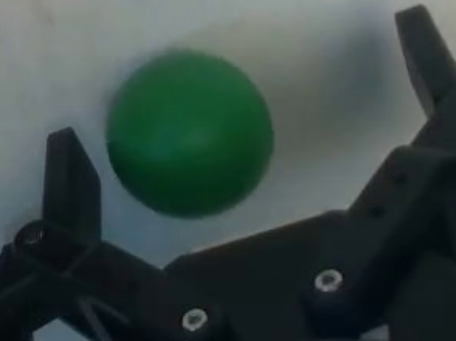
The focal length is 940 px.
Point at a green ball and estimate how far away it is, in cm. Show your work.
Pixel: (188, 123)
Edges: (140, 70), (239, 202)
Apparent span = √((239 − 140)² + (202 − 70)²) = 165 px
Actual span ≈ 4.2 cm
Distance from the camera = focal length × actual span / apparent span = 940 × 4.2 / 165 = 23.9 cm
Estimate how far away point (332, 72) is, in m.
0.264
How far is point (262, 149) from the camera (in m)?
0.240
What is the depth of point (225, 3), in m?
0.248
